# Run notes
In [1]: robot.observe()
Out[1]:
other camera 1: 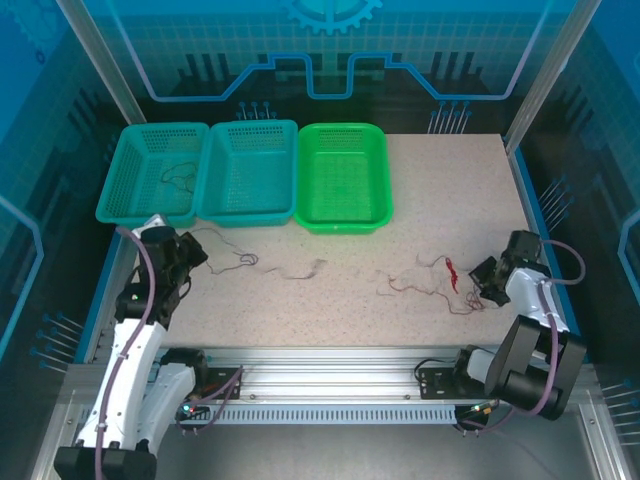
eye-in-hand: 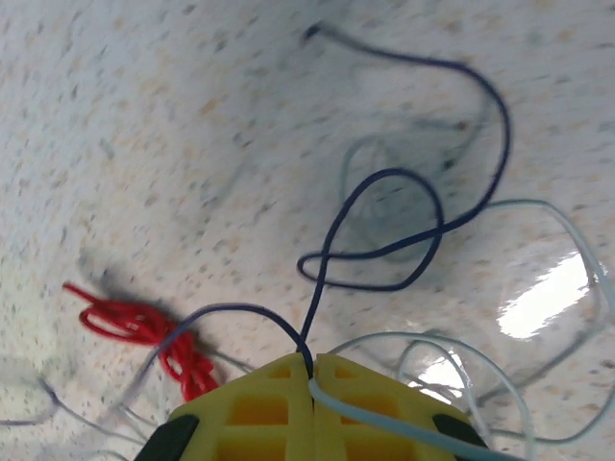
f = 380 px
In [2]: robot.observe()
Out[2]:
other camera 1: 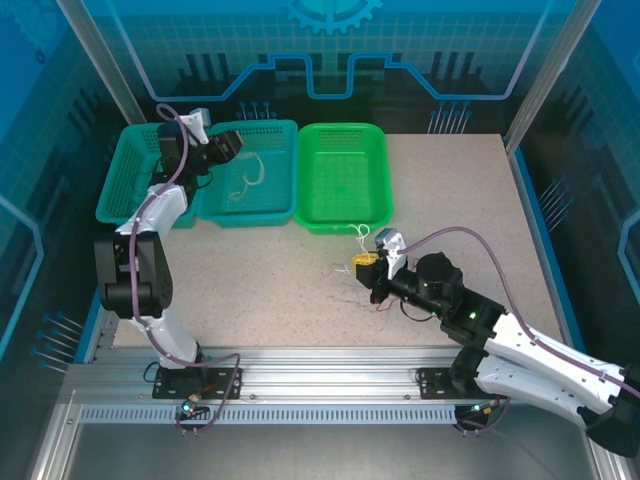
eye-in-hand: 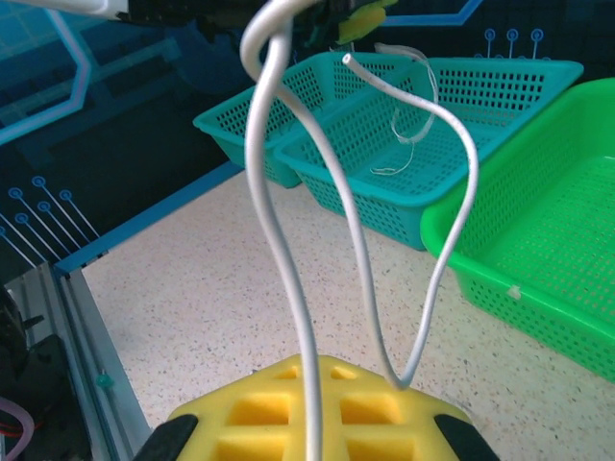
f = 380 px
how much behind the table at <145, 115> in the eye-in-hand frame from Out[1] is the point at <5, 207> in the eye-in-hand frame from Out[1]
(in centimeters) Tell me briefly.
Approximately 2.8cm.
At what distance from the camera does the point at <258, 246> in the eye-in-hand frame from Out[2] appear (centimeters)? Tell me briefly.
It's 53.4cm away.
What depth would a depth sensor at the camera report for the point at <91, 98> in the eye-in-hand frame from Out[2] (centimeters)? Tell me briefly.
Its depth is about 60.4cm.
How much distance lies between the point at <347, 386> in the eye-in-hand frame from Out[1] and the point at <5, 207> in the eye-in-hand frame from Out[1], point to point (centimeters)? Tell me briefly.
That's roughly 16.8cm.
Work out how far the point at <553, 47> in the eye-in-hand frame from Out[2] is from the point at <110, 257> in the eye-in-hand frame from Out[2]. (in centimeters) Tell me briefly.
Straight line: 74.7cm.
